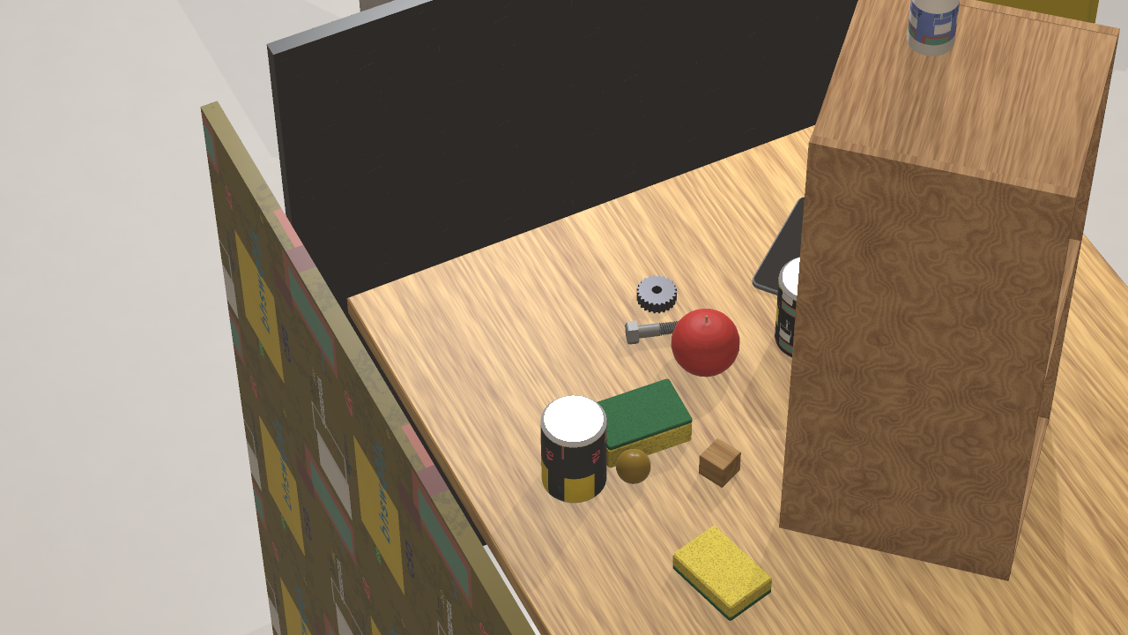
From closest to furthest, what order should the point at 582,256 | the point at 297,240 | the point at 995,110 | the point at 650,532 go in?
the point at 995,110 → the point at 297,240 → the point at 650,532 → the point at 582,256

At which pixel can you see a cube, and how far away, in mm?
(719, 462), 3430 mm

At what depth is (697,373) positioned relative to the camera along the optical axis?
11.571 feet

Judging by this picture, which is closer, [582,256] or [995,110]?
[995,110]

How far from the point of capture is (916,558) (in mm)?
3379

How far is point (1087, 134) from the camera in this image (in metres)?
2.948

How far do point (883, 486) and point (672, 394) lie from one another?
1.001 feet

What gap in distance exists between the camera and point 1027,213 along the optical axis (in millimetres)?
2927

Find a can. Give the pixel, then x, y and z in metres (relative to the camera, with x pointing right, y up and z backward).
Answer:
(574, 448), at (0.011, -0.145, -3.355)

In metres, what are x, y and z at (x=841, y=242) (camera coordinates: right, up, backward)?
(0.277, 0.075, -3.033)

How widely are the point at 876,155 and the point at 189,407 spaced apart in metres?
1.886

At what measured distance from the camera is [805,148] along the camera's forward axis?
3797 mm

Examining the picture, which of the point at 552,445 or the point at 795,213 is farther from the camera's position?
the point at 795,213

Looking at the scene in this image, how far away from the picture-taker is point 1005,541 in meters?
3.309

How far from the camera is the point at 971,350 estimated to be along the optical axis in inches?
121.89

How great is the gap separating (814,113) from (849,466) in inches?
34.47

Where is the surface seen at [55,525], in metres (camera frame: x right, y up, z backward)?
(-0.742, -0.303, -4.435)

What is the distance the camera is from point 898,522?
10.960ft

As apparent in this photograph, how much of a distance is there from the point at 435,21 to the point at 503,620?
38.26 inches
